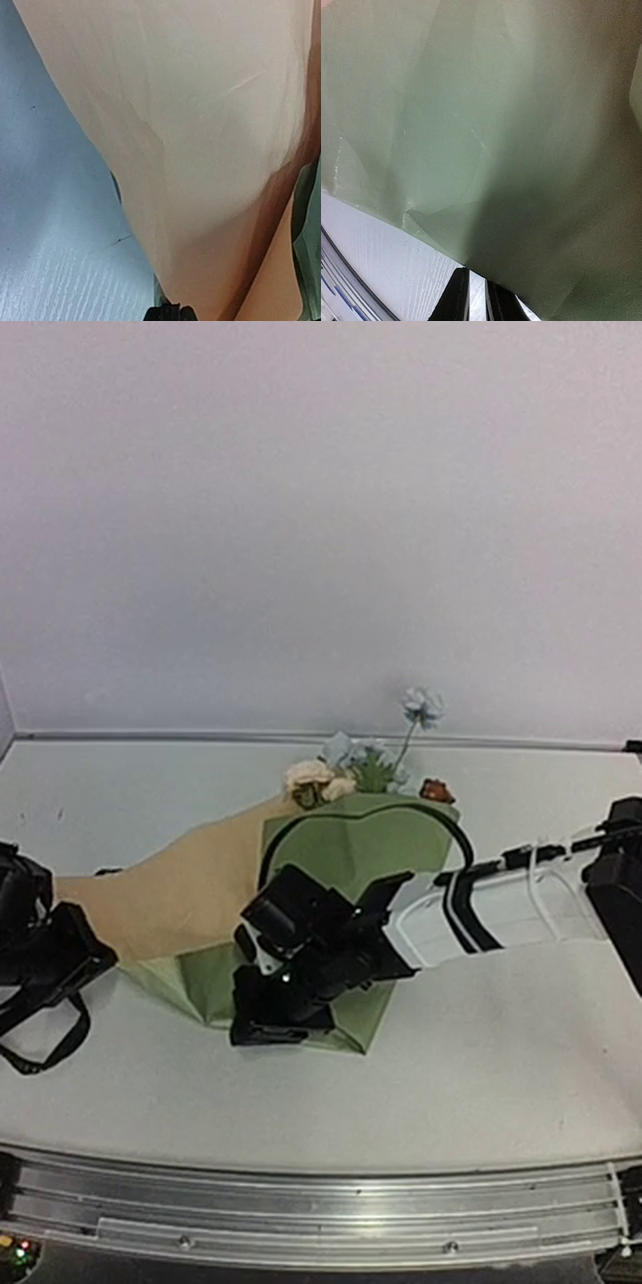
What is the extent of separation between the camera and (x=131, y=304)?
17.5 centimetres

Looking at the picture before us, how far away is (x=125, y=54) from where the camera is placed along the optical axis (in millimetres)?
158

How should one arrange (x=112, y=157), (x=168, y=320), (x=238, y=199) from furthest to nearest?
(x=238, y=199)
(x=112, y=157)
(x=168, y=320)

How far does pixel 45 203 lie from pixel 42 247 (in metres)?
0.02

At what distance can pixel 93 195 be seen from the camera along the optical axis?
158 millimetres

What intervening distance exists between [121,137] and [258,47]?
0.12 metres

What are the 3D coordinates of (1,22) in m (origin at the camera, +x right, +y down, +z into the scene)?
(-0.064, -0.054, 0.125)

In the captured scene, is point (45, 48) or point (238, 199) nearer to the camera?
point (45, 48)

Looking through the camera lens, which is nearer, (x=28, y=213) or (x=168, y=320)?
(x=168, y=320)

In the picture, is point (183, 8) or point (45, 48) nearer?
point (45, 48)

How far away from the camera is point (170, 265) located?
17.9 centimetres

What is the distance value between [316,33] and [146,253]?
0.723 feet

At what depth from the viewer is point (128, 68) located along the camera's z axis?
16.0cm

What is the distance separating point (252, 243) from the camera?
0.695ft

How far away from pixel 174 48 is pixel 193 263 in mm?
114

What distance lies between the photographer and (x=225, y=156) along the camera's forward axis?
0.20m

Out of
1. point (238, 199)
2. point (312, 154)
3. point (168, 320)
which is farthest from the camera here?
point (312, 154)

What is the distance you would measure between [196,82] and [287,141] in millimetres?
88

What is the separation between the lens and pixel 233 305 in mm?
208

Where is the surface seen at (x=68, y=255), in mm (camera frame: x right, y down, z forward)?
(-41, 43, 152)

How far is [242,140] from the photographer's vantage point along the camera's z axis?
0.21 meters

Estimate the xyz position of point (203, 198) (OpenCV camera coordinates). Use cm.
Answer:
(2.3, 2.1, 19.0)

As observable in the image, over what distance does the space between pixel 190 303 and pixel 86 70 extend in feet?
0.44
